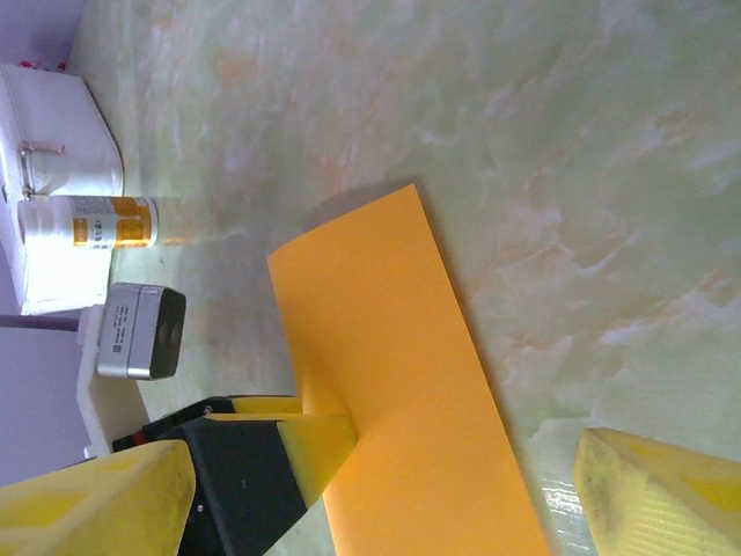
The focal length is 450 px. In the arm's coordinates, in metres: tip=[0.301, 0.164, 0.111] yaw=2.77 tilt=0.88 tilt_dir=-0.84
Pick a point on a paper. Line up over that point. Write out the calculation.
Paper: pixel (388, 336)
Spot straight below the gripper: (585, 361)
Offset right in the picture ≈ -0.081 m
Offset up in the picture ≈ 0.001 m
Picture right, in the arm's axes = (cos(yaw), sin(yaw)) = (cos(2.77), sin(2.77)) = (-0.932, 0.363)
Picture up, in the arm's axes = (-sin(yaw), cos(yaw)) = (-0.363, -0.932)
Move = offset right × picture right + offset up × picture up = -0.081 × (-0.932, 0.363) + 0.001 × (-0.363, -0.932) = (0.075, -0.030) m
Target = tip + move = (0.301, 0.164) + (0.075, -0.030) = (0.376, 0.134) m
Distance to move = √(0.075² + (-0.030)²) = 0.081 m
Lined up to begin with (within 0.02 m)? 0.081 ≥ 0.02, so no
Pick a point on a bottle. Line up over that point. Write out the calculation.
Bottle: pixel (93, 222)
Spot straight below the gripper: (585, 361)
Offset right in the picture ≈ -0.403 m
Offset up in the picture ≈ 0.070 m
Picture right, in the arm's axes = (cos(yaw), sin(yaw)) = (cos(2.77), sin(2.77)) = (-0.932, 0.363)
Picture up, in the arm's axes = (-sin(yaw), cos(yaw)) = (-0.363, -0.932)
Move = offset right × picture right + offset up × picture up = -0.403 × (-0.932, 0.363) + 0.070 × (-0.363, -0.932) = (0.350, -0.212) m
Target = tip + move = (0.301, 0.164) + (0.350, -0.212) = (0.651, -0.048) m
Distance to move = √(0.350² + (-0.212)²) = 0.409 m
Lined up to begin with (within 0.02 m)? 0.409 ≥ 0.02, so no
